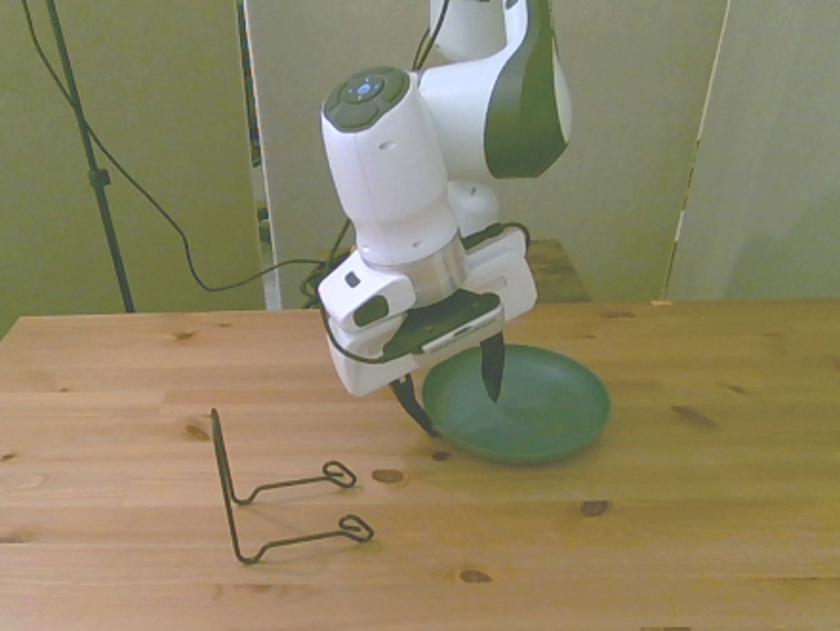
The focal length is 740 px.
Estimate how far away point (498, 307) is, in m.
0.687
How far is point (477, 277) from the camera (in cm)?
65.9
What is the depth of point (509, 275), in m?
0.671
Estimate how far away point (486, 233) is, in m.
0.655
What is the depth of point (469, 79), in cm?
58.9
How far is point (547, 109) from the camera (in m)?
0.571
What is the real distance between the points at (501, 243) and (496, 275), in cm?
2.9
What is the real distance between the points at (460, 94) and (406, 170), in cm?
9.2
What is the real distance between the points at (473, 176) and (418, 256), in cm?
9.3
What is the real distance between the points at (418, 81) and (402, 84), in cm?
8.2
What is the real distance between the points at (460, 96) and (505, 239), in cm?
13.7
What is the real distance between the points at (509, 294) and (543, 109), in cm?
17.3
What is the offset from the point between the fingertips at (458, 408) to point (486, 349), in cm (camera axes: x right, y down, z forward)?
2.1, -6.0, -4.6
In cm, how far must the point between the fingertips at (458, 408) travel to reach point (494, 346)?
8.3
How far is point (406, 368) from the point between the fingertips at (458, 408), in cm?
9.9
